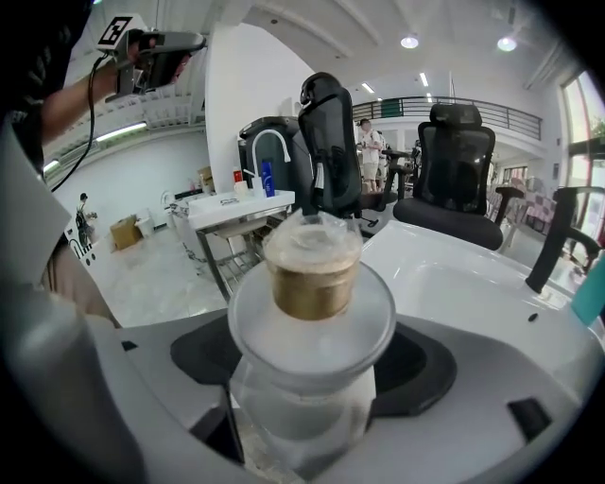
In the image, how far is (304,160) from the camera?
3.679ft

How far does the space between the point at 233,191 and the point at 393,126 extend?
20.503ft

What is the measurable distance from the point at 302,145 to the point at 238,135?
0.649 metres

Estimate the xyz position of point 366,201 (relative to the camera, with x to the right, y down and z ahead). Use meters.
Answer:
(0.387, -0.236, 0.822)

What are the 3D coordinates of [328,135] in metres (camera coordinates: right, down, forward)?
(0.145, -0.607, 0.714)

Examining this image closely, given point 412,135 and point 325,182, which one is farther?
point 412,135

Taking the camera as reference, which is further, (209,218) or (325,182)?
(325,182)

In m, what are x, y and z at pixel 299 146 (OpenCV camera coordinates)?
(-0.035, -0.757, 1.038)

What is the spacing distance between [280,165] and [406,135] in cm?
610.6

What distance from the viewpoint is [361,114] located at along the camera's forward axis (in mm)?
4690

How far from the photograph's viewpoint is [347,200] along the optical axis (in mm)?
789

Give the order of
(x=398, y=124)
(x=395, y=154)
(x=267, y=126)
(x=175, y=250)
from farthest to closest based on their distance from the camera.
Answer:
(x=398, y=124) > (x=175, y=250) > (x=267, y=126) > (x=395, y=154)

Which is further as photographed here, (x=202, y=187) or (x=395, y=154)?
(x=202, y=187)

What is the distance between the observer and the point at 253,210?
60.0 centimetres

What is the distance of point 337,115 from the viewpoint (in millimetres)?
568

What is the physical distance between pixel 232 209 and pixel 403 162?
20.845 feet

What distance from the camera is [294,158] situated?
106.0 cm

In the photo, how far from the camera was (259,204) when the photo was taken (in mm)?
610

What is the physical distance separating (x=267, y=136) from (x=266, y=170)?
52.3cm

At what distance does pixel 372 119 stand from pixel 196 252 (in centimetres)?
701.5

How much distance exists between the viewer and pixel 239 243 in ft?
5.119

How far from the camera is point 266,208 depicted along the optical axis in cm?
64.2

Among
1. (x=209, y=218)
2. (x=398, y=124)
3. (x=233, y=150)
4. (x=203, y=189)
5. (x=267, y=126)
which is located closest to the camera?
(x=209, y=218)
